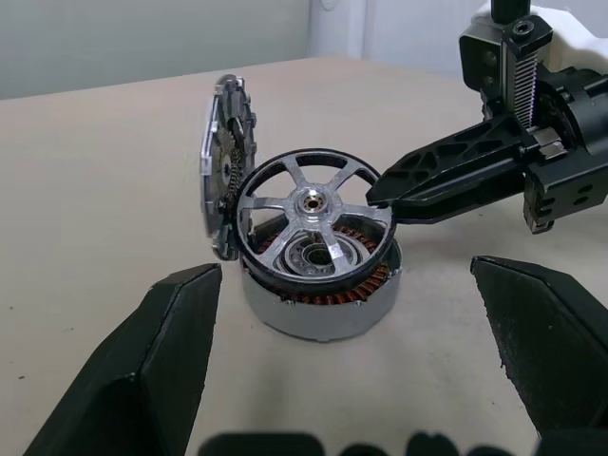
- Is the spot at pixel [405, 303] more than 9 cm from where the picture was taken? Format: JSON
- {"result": true}
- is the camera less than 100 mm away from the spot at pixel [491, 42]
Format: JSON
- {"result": false}
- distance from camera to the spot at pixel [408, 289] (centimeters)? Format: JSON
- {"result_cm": 21.6}
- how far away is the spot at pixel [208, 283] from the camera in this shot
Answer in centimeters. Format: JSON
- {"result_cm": 9.4}
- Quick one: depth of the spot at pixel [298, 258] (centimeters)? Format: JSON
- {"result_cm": 17.6}
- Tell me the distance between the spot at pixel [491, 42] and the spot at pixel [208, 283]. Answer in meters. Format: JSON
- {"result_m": 0.173}
